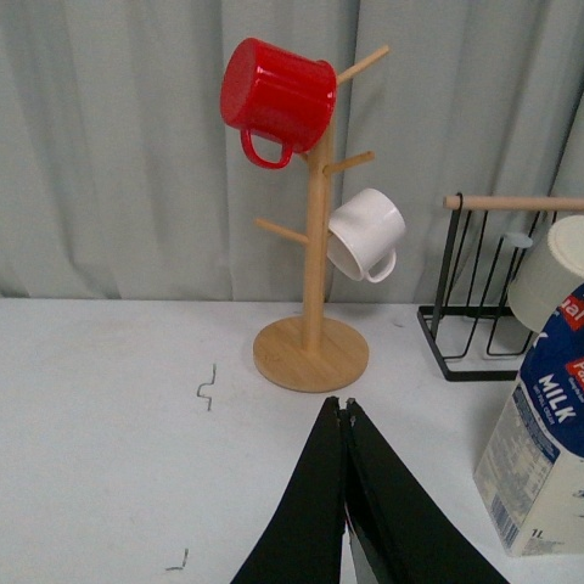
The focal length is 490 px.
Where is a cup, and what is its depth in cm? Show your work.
Location: (366, 228)
Edge pixels: (351, 277), (377, 191)
Apparent size = sqrt((377 - 351)^2 + (277 - 191)^2) = 90 px
Real size: about 9.0 cm
Distance from the camera = focal length * real size / apparent size = 490 * 9.0 / 90 = 49.0 cm
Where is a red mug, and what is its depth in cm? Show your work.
Location: (278, 96)
Edge pixels: (255, 163), (291, 53)
Apparent size = sqrt((291 - 255)^2 + (163 - 53)^2) = 116 px
Real size: about 8.5 cm
Distance from the camera = focal length * real size / apparent size = 490 * 8.5 / 116 = 35.9 cm
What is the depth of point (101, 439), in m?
0.440
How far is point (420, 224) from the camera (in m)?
0.564
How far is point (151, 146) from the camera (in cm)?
50.3
